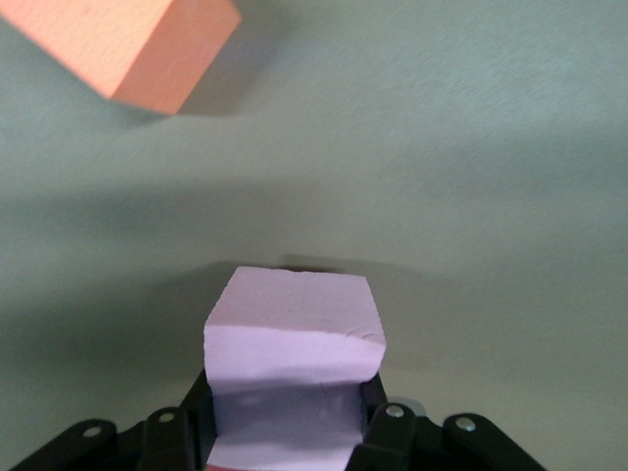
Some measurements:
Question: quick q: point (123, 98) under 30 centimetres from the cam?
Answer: yes

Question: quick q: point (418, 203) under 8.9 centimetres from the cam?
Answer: no

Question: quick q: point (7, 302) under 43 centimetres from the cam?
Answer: yes

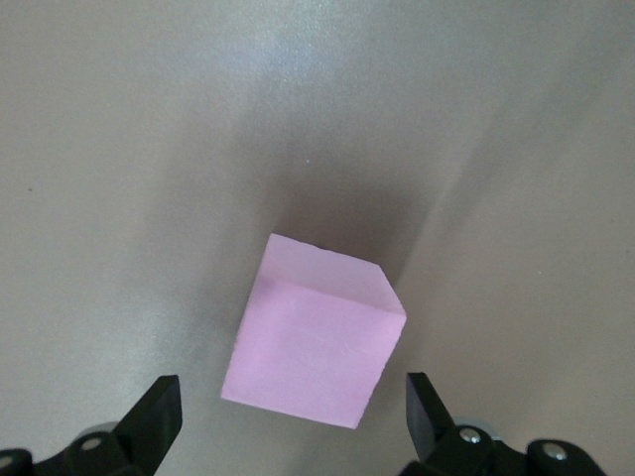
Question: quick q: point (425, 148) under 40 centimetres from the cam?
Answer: yes

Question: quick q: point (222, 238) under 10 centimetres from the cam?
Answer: no

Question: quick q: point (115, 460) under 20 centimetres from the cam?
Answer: yes

